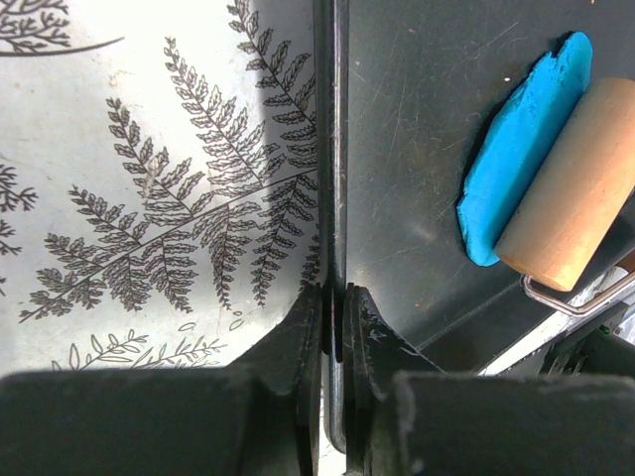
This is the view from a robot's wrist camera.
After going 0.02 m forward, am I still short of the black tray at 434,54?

yes

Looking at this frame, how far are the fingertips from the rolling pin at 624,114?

approx. 0.148 m

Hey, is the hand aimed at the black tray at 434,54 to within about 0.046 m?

no

